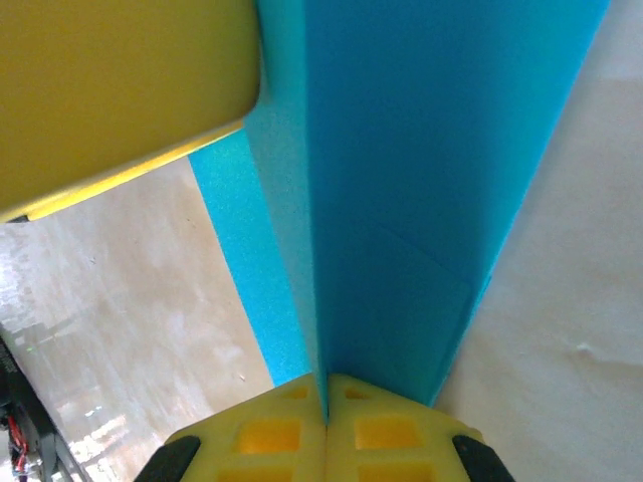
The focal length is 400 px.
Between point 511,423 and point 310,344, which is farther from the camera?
point 310,344

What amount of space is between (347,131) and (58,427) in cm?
33.5

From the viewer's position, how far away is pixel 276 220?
0.10 m

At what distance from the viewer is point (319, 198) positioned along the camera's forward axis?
0.269 ft

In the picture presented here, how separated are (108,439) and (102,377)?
0.04m

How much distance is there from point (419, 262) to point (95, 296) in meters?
0.17

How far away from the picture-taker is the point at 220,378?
0.425 feet

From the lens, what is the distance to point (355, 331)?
0.09m

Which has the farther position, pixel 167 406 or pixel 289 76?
pixel 167 406

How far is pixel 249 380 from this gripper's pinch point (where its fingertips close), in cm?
3.5

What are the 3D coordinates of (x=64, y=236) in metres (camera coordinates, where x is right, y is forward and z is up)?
(-0.131, 0.200, 0.005)

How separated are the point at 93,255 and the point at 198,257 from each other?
0.282 ft

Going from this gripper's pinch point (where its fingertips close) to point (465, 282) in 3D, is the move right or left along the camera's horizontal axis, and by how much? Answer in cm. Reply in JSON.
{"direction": "right", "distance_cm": 2.4}

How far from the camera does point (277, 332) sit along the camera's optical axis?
0.347 ft

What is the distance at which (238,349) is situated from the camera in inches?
4.71

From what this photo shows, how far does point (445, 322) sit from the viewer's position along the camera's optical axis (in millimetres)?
73

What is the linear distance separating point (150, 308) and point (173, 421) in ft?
0.16

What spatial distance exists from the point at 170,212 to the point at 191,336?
1.71 inches

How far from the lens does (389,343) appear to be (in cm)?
8.1

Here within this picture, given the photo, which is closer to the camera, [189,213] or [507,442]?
[507,442]

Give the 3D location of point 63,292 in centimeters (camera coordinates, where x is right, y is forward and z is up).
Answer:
(-14.5, 22.0, -2.7)

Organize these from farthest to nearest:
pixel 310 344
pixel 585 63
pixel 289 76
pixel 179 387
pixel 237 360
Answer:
pixel 179 387, pixel 237 360, pixel 310 344, pixel 289 76, pixel 585 63

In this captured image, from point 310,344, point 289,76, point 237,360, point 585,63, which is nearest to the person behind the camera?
point 585,63

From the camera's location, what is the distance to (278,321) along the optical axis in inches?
4.11

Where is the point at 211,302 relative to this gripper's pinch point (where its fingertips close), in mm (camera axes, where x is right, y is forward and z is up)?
(-35, 31, 17)

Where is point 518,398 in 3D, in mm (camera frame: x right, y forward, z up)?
(34, 68, -26)

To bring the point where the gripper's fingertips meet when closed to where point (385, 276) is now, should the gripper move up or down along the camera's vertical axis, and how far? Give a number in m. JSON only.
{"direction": "up", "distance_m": 0.029}
